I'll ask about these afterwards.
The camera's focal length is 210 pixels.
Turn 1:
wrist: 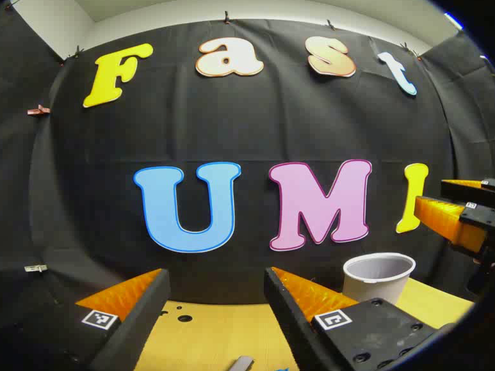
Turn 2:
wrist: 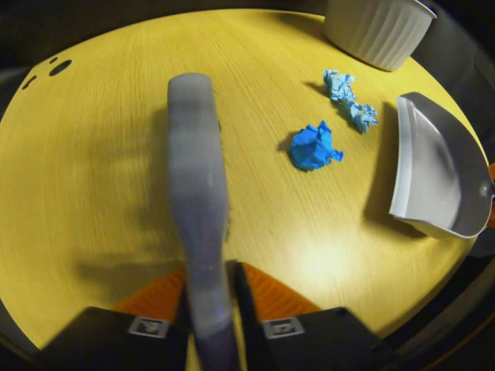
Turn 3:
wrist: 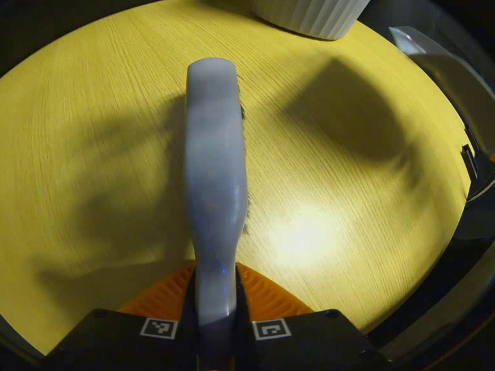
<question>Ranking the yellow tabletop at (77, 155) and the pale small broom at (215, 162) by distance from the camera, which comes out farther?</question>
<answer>The yellow tabletop.</answer>
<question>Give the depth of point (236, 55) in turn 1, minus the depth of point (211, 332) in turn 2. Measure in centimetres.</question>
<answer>50cm.</answer>
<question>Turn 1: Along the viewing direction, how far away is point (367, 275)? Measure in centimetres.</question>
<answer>About 57cm.</answer>
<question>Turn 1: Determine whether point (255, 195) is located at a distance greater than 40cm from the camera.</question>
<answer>Yes.</answer>
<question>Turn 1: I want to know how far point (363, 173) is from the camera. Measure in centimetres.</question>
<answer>About 63cm.</answer>
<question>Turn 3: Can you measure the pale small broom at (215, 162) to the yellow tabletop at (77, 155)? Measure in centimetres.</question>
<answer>About 14cm.</answer>
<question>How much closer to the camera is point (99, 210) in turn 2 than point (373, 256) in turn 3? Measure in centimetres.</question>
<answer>4cm.</answer>
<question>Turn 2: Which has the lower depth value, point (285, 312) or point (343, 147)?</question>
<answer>Point (285, 312).</answer>
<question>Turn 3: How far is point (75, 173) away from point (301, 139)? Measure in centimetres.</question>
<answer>About 21cm.</answer>
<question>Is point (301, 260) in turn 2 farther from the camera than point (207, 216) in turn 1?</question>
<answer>No.</answer>
